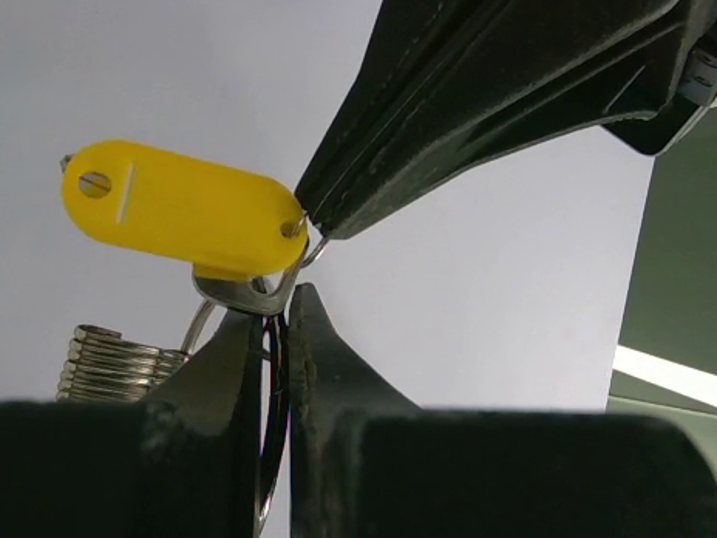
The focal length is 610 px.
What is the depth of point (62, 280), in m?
0.69
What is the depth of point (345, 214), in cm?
12.4
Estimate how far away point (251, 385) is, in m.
0.08
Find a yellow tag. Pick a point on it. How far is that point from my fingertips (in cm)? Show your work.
Where the fingertips would meet: pixel (279, 286), depth ≈ 14.9 cm
Yellow tag: pixel (184, 211), depth ≈ 11.3 cm
Forward = object depth − fingertip depth = 11.3 − 14.9 = -3.6 cm
Right of the fingertips ≈ -1.8 cm
Down from the fingertips ≈ -1.9 cm
Total distance = √(forward² + right² + down²) = √((-3.6)² + (-1.8)² + (-1.9)²) = 4.5 cm
